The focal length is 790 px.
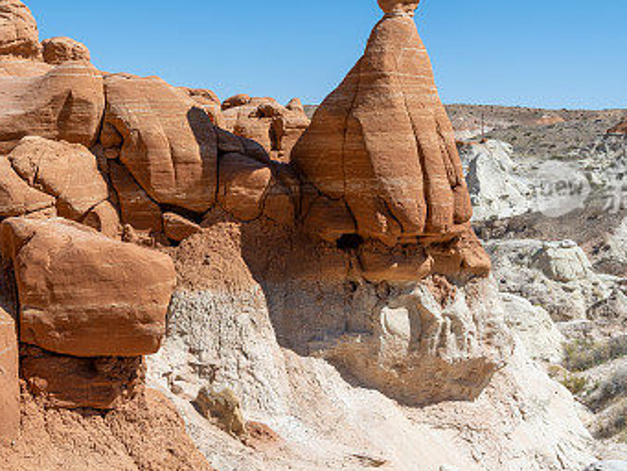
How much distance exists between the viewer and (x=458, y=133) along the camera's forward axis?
79570 mm

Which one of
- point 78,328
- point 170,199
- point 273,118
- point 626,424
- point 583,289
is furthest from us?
point 583,289

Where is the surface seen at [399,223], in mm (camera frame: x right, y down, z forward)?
(1587, -253, 15517)

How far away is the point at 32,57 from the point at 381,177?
762 centimetres

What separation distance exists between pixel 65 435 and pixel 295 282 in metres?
9.01

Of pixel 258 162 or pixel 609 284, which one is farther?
pixel 609 284

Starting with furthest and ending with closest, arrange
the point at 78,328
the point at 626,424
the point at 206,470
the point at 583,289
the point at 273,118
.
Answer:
the point at 583,289 → the point at 626,424 → the point at 273,118 → the point at 206,470 → the point at 78,328

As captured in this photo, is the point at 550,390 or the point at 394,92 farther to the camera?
the point at 550,390

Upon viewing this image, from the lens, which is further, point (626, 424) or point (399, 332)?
point (626, 424)

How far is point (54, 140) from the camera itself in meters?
13.5

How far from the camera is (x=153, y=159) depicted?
14.1 m

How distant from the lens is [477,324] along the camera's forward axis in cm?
1706

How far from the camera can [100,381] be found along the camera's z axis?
739 centimetres

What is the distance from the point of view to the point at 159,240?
14.7 m

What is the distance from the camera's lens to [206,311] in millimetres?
14622

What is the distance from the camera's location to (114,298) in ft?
22.8

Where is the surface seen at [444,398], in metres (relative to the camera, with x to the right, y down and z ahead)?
(2.61, 3.33, 17.16)

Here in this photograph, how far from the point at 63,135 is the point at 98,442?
7733 mm

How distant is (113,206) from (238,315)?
306 centimetres

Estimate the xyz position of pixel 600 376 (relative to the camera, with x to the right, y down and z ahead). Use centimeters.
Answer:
(837, 411, 2527)

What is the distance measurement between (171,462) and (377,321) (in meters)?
8.63

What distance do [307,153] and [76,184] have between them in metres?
5.03

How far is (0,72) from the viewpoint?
14.1 metres
